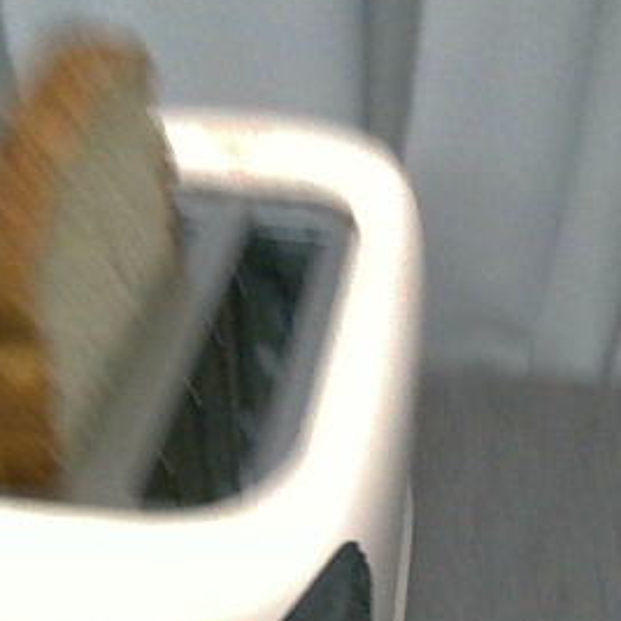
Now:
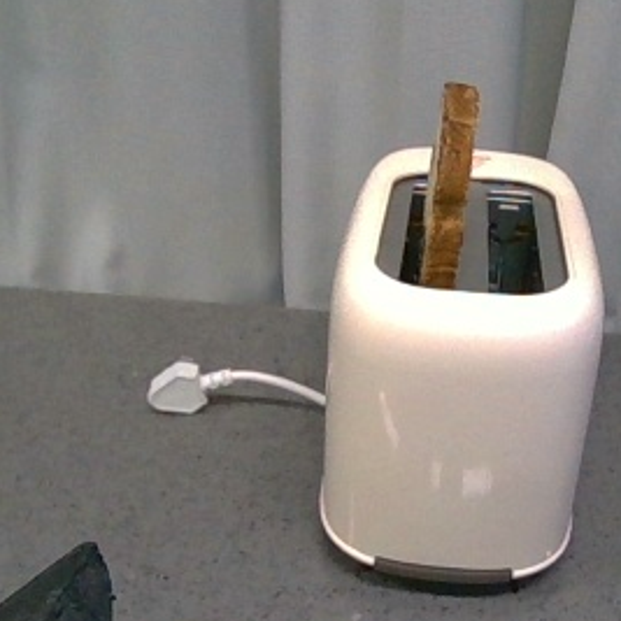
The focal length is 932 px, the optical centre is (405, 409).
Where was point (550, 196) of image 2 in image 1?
[355, 226]
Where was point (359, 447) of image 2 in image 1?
out of view
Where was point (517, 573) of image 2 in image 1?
out of view
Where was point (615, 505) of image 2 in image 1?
out of view
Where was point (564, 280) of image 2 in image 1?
[299, 454]
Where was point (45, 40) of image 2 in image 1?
out of view
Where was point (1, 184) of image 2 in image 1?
out of view
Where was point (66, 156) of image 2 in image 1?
out of view
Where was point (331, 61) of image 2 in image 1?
out of view
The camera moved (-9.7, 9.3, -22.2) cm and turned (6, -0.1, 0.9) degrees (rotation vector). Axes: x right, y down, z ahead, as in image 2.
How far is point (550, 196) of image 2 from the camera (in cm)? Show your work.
Same point in image 1: (355, 226)
Lens distortion: small
Without the rotation = (355, 226) rotated by (-6, 0.1, -0.9) degrees = (355, 326)
Shift in x = 355 - 550 = -195 px
Pixels from centre = 355 - 405 = -50 px
Depth = (focal length × move right - pixels from centre × move ahead) / shift = (932 × (-9.7) - (-50) × (-22.2)) / (-195) = (-9040.4 - 1110) / (-195) = -10150.4 / (-195) = 52.1 cm
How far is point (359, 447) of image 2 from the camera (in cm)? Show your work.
Same point in image 1: out of view, so can't triangulate
Estimated depth ≈ 44.5 cm
